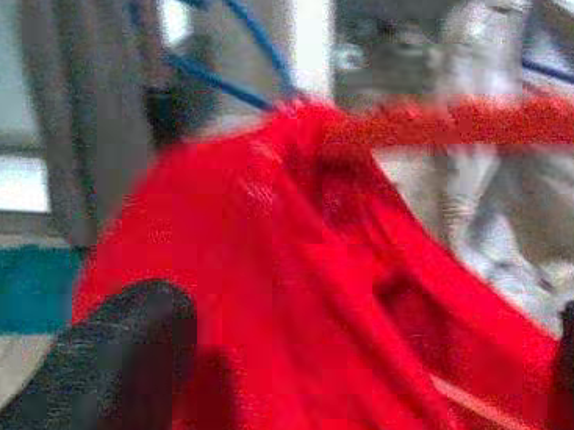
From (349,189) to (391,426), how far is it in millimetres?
44

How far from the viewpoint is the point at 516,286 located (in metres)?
0.613

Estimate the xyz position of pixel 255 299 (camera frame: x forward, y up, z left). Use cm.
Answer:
(11.7, -1.6, 0.6)

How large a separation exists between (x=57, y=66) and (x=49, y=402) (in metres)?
1.292

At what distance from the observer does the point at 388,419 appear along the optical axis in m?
0.111

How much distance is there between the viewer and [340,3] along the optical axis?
973mm

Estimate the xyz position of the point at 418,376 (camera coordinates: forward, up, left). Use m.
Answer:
(0.109, -0.028, -0.023)

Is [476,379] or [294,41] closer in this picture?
[476,379]

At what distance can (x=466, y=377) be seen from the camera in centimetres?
11.4

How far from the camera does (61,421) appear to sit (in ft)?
0.213

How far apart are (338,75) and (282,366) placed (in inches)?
36.76

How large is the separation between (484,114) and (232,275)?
5.4 cm

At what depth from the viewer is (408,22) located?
1049mm

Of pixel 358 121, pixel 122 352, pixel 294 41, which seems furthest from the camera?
pixel 294 41

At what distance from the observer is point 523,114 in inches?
3.55

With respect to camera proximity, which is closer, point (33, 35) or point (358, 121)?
point (358, 121)

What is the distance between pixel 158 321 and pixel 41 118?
1324 millimetres

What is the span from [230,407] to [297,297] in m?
0.025

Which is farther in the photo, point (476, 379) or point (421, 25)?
point (421, 25)

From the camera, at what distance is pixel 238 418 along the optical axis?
0.387 ft

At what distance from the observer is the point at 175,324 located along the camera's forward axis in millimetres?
92

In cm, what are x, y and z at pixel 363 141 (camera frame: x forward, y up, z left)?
(11.0, 1.2, -1.3)

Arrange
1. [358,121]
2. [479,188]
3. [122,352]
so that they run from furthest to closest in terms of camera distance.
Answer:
[479,188]
[358,121]
[122,352]
